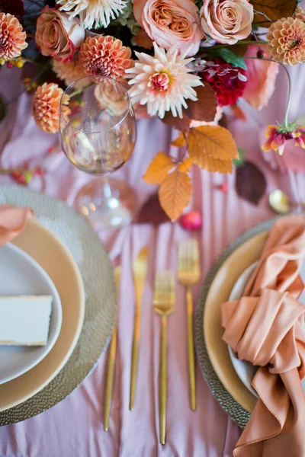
sensor-to-gold knife located at (136,327) distance (centimeters):
79.2
farther of the point at (149,257) and the point at (185,6):
point at (149,257)
the gold fork located at (163,310) distance from lens (centimeters):
80.1
the wine glass camera depth (centimeters):
72.6
depth to the point at (181,279) (centimeters):
82.3
the point at (216,282) z-depth (centimeters):
76.5
